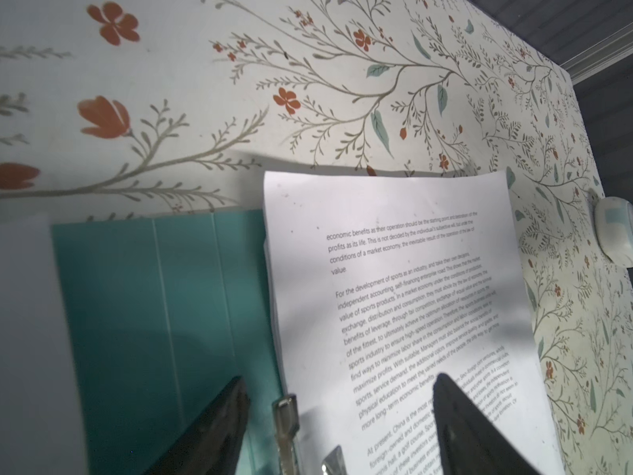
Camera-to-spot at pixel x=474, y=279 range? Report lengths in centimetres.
roughly 19.8 centimeters
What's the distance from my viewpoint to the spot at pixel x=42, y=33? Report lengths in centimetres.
roughly 10.4 centimeters
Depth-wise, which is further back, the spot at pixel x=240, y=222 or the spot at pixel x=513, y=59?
the spot at pixel x=513, y=59
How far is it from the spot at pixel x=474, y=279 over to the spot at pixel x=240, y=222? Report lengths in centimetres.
roughly 17.8 centimeters
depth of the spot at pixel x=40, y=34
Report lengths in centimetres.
roughly 10.4 centimeters
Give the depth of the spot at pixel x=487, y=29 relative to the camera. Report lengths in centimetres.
roughly 31.4 centimeters
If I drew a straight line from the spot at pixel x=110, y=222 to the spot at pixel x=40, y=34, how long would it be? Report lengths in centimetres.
roughly 6.7 centimeters
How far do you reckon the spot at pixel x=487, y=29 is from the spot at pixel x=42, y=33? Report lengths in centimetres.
roughly 41.5 centimeters
